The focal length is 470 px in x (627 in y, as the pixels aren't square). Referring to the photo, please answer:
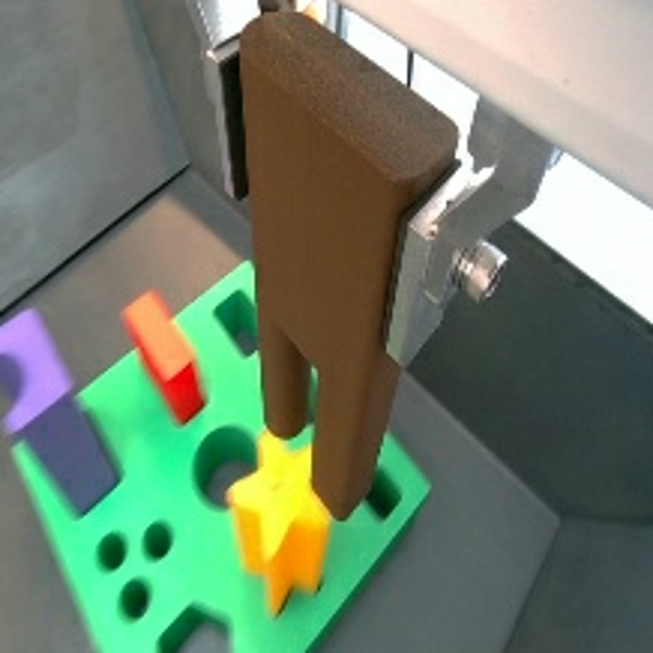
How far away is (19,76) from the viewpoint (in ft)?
1.523

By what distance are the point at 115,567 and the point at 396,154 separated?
0.344 meters

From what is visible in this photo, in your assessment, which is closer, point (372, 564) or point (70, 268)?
point (372, 564)

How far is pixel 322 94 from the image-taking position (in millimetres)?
116

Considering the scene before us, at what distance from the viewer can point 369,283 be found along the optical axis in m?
0.124

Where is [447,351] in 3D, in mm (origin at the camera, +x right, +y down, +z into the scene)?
(109, 17, 426)

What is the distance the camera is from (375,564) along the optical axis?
1.136 ft

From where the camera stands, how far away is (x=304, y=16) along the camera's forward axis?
0.435 ft

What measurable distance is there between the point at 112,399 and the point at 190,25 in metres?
0.307

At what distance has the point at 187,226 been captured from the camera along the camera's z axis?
531 millimetres

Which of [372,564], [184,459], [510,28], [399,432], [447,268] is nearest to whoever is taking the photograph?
[510,28]

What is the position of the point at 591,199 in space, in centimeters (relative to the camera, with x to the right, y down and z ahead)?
(21.5, -7.8, 38.9)

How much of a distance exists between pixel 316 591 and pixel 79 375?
277 millimetres

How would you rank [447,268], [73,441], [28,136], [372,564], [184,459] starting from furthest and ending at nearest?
[28,136], [184,459], [372,564], [73,441], [447,268]

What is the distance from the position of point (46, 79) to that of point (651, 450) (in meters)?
0.607

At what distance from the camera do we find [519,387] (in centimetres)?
39.4

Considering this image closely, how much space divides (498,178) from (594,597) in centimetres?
33.8

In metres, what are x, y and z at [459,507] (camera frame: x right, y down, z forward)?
(0.114, 0.117, 0.405)

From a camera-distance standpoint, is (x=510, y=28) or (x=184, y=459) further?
(x=184, y=459)

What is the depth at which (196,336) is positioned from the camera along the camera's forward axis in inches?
15.92

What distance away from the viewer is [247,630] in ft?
0.994

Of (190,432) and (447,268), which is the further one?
(190,432)

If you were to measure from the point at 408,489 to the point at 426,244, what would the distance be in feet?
0.908
